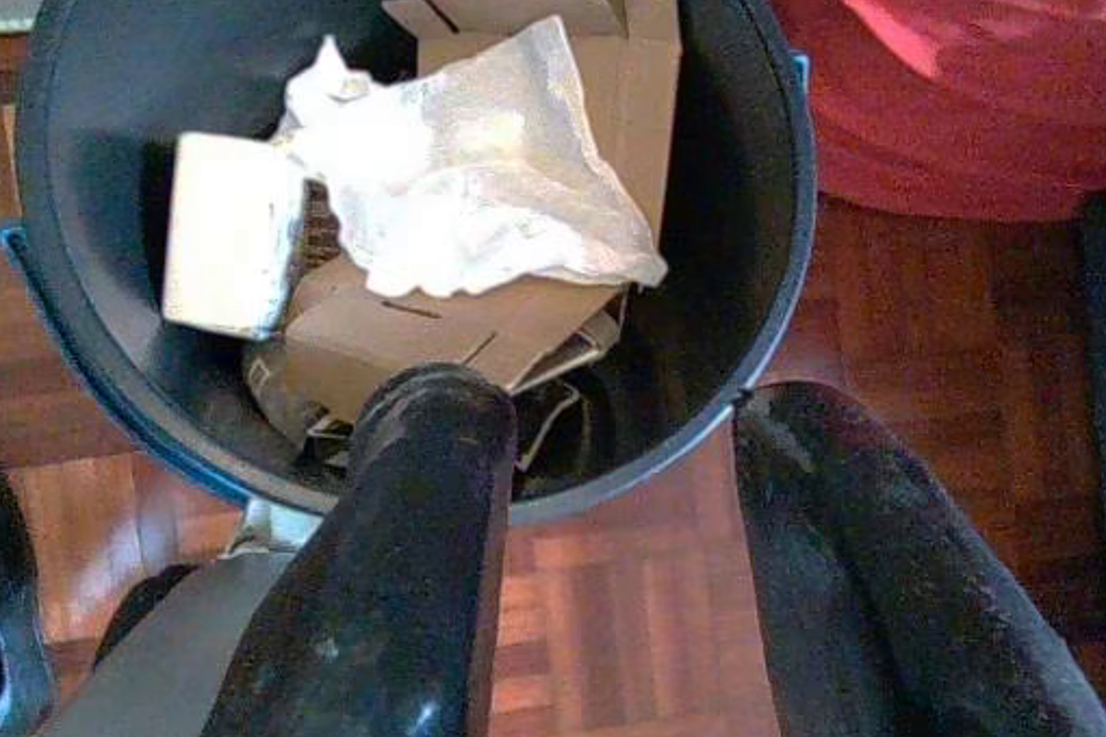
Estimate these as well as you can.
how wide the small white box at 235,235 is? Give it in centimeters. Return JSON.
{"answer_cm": 6.2}

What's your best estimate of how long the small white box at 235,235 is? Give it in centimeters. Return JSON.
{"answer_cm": 9.1}

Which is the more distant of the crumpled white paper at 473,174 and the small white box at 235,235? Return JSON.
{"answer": "crumpled white paper"}

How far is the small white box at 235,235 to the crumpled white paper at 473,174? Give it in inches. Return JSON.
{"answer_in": 5.0}

